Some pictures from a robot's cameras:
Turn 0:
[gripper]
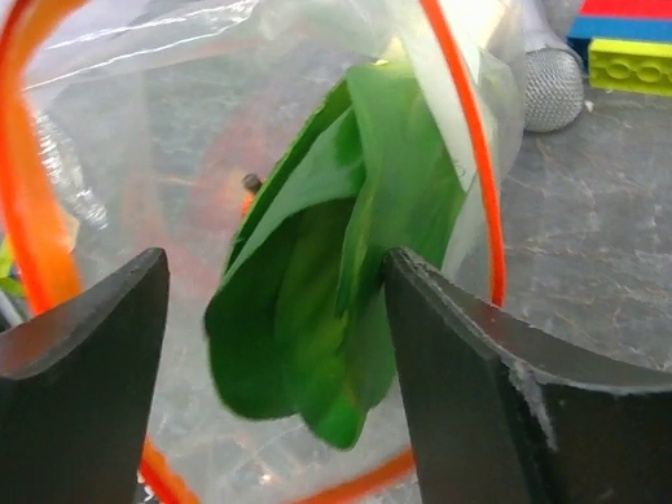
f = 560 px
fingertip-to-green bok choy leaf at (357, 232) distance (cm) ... 2.6
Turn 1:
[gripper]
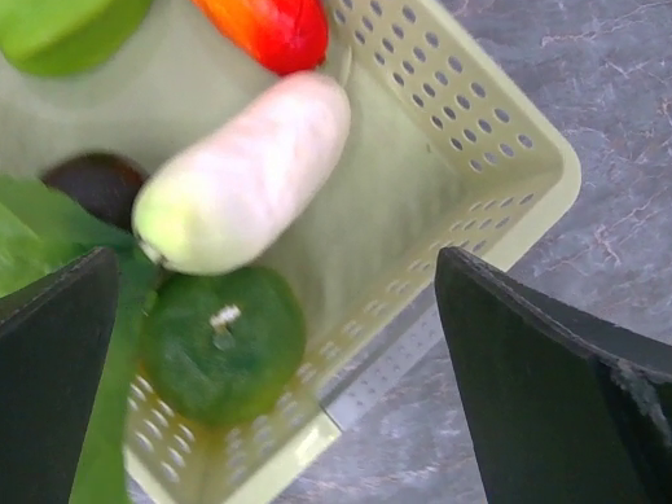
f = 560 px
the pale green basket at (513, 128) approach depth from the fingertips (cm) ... 9.5
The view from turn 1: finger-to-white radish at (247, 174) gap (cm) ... 8.2
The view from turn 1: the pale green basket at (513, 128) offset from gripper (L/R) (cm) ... 10.3 to the right
